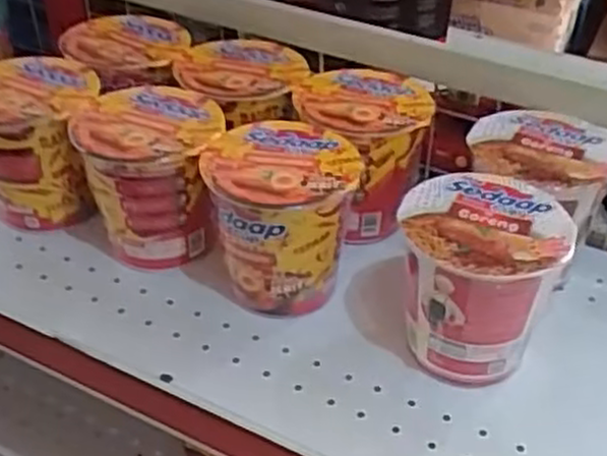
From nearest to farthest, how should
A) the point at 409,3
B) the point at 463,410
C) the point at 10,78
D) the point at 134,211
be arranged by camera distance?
the point at 463,410 → the point at 134,211 → the point at 10,78 → the point at 409,3

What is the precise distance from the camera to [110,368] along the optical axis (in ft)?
1.77

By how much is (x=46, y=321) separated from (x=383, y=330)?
0.793 ft

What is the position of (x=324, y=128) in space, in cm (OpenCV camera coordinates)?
(1.6, -7.1, 57.1)

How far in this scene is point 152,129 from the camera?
57.6cm

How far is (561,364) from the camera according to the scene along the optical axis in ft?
1.78

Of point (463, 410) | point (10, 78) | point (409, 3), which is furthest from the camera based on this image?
point (409, 3)

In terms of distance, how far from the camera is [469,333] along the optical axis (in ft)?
1.60

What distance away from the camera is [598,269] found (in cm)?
62.6

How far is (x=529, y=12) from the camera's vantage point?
2.13 meters

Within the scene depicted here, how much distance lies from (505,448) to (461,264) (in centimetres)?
12.5

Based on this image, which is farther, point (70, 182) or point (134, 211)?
point (70, 182)

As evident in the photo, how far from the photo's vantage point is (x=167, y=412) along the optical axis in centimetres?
52.6

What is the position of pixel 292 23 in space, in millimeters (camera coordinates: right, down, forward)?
(-9, -176, 689)

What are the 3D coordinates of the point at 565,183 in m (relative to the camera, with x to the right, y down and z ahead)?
(0.178, -0.030, 0.529)

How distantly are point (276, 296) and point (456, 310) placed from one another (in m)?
0.14

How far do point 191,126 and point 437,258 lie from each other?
21.6 centimetres

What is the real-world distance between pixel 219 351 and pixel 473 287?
191 millimetres

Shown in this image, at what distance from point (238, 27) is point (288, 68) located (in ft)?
0.33

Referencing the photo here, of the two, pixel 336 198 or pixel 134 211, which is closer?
pixel 336 198

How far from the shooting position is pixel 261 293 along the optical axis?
56.2cm

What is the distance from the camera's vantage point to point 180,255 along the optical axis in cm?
60.9

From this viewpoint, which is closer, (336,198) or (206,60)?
(336,198)
